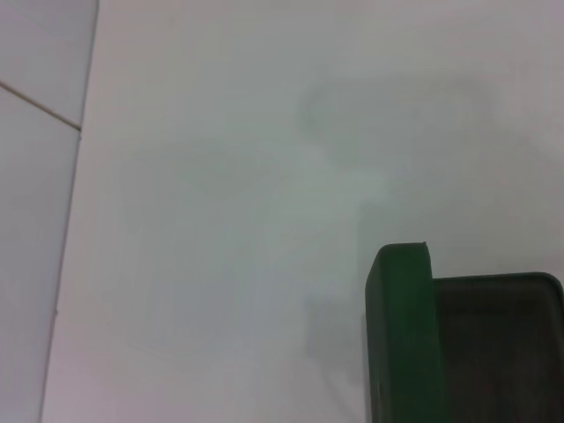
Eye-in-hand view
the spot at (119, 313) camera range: 34.9 centimetres
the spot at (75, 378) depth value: 34.9 centimetres
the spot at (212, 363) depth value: 31.0 centimetres
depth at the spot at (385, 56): 31.8 centimetres
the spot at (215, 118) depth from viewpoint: 36.2 centimetres
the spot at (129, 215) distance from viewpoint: 37.0 centimetres
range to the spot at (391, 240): 28.5 centimetres
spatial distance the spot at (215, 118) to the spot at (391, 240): 15.0 centimetres
